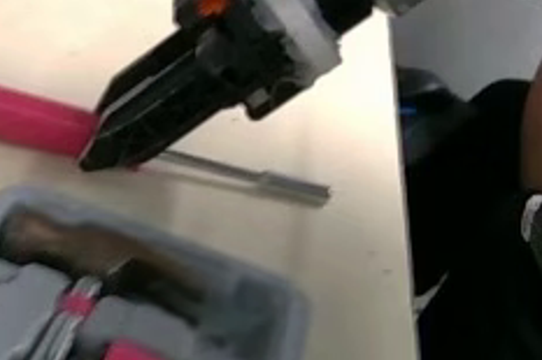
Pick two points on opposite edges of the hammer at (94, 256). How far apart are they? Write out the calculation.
True size ≈ 7.3 cm
Edge pixels: (0, 225), (203, 293)
Size in the image = √((203 − 0)² + (293 − 225)²) = 214 px
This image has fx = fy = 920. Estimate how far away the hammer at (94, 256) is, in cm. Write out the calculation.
Depth = focal length × true size ÷ size in the image = 920 × 7.3 ÷ 214 = 31.4 cm
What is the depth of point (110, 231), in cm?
32.1
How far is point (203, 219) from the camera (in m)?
0.378
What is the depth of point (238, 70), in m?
0.351
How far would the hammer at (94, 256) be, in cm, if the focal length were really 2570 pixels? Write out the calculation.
Depth = focal length × true size ÷ size in the image = 2570 × 7.3 ÷ 214 = 87.7 cm
